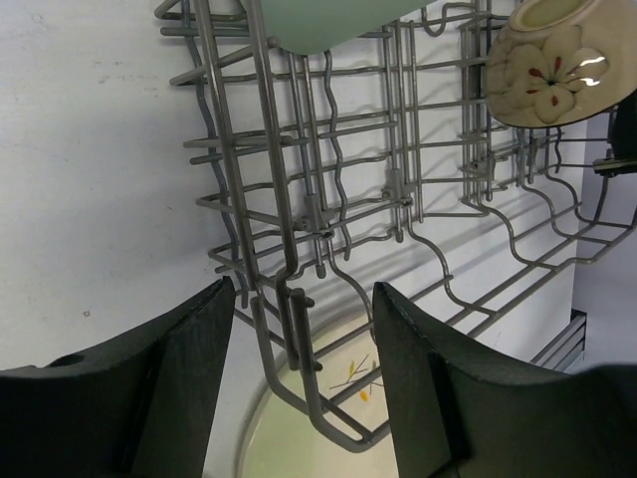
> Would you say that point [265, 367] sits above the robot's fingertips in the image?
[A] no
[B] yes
[A]
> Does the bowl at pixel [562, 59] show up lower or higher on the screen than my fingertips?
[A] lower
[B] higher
[B]
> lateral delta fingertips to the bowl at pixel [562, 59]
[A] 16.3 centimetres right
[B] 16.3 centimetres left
[A]
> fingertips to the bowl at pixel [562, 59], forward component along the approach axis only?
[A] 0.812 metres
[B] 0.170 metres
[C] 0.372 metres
[B]
